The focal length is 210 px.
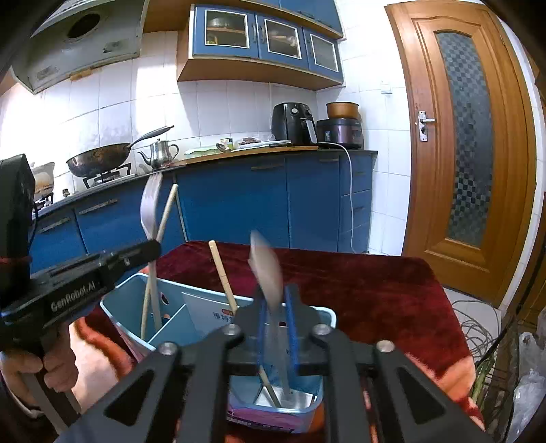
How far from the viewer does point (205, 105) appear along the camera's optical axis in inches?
40.05

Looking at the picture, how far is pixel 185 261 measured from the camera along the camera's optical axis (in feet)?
1.340

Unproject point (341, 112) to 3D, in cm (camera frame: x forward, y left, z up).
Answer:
(111.4, -42.9, 78.8)

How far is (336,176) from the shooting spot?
3.527 feet

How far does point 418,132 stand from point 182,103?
1.350 metres

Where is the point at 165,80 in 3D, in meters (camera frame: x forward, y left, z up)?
(0.824, 0.619, 0.896)

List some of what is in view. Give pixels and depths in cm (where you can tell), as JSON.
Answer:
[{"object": "chopsticks", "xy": [222, 273], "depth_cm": 14.1}, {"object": "blue holder", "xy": [212, 307], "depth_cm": 15.5}, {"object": "spoon", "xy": [266, 269]}]

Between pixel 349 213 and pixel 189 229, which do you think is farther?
pixel 349 213

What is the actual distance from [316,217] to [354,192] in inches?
14.12

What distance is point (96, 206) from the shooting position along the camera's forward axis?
18.87 inches

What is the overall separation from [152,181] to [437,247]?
138.1cm

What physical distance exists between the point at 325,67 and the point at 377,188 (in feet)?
3.053

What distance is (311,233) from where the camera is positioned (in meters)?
1.090

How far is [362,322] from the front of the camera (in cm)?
23.0

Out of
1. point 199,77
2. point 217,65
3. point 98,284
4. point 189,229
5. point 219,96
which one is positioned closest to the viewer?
point 98,284

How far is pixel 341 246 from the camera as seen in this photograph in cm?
129.4

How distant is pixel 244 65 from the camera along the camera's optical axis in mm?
838

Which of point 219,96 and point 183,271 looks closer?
point 183,271
